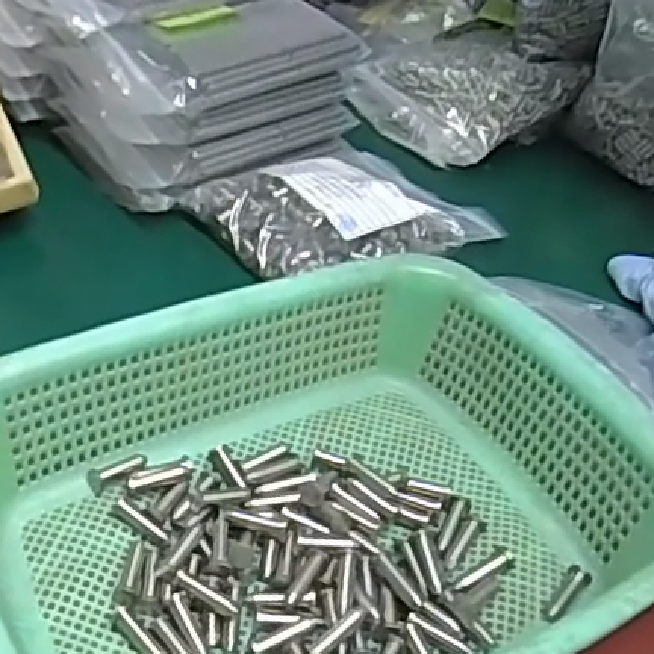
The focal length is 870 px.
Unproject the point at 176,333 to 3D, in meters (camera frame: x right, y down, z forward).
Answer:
(-0.071, 0.003, 0.408)

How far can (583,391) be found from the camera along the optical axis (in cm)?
41.6

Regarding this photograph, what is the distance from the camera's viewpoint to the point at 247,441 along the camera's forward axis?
1.466 ft

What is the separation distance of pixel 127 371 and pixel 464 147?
391 millimetres

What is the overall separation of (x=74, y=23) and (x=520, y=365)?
0.357 m

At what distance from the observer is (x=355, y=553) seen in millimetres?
393

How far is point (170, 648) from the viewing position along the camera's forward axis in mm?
352

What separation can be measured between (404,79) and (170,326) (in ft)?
1.359

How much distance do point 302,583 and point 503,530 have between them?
4.42 inches

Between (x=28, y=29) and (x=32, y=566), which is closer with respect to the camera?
(x=32, y=566)

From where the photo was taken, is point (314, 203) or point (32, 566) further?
point (314, 203)

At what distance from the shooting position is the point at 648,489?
0.391 metres

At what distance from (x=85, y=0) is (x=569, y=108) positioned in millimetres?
400

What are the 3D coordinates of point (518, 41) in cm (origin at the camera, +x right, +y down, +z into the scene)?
(16.1, -24.1, 75.8)

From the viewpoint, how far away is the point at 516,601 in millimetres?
395

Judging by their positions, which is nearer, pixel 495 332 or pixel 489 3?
pixel 495 332

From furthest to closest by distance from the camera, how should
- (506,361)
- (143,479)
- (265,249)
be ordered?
1. (265,249)
2. (506,361)
3. (143,479)

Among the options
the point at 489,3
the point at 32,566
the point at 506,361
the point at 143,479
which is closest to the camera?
the point at 32,566

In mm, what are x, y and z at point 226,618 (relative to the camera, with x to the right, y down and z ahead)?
(-43, 125, 367)

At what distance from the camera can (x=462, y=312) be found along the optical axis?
0.467 meters

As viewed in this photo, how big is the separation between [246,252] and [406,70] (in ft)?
0.875

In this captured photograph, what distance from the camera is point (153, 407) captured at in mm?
421

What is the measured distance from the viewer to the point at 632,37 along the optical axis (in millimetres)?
699
